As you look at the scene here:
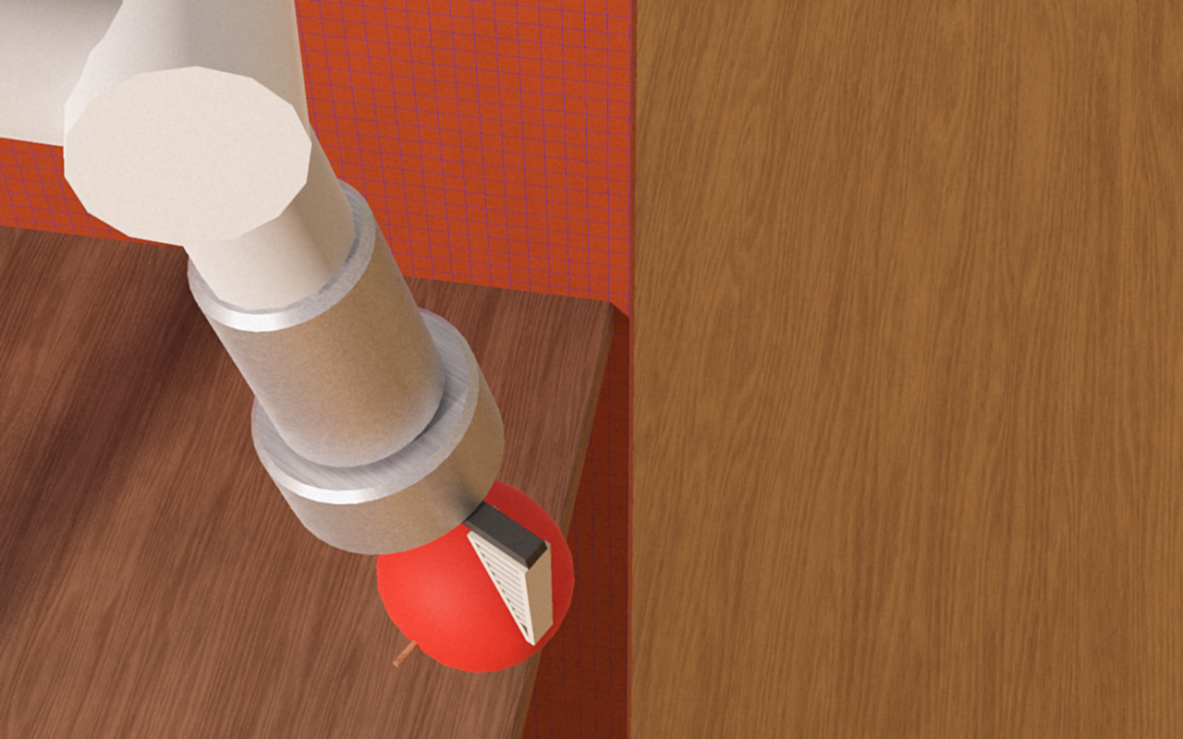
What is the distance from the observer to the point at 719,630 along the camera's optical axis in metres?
1.953

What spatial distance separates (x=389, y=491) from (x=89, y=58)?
0.177m

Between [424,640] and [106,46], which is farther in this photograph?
[424,640]

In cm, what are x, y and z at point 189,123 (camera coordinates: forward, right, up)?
(48.2, -9.2, 5.6)

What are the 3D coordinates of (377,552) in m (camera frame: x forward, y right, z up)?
(0.637, -0.065, -0.055)

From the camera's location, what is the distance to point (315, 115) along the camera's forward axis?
1.216 meters

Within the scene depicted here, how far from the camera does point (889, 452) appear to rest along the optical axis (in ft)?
6.838

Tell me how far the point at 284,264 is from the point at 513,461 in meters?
0.680

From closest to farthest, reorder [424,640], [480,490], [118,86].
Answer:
[118,86], [480,490], [424,640]

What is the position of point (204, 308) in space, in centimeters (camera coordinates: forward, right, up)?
(56.3, -10.3, 1.6)

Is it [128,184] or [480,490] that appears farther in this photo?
[480,490]

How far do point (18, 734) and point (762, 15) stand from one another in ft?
5.283

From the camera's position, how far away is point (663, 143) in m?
2.367

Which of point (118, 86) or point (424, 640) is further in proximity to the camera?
point (424, 640)

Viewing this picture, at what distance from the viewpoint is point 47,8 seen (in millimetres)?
479

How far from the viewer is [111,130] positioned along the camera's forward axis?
18.88 inches

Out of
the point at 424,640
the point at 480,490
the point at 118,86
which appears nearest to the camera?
the point at 118,86

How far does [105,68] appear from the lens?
0.475m

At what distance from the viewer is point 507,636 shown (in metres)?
0.705

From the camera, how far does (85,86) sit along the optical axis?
0.478 m

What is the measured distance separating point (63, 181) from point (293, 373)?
2.546 feet

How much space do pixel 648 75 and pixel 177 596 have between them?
1394 millimetres

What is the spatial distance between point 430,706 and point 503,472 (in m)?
0.158
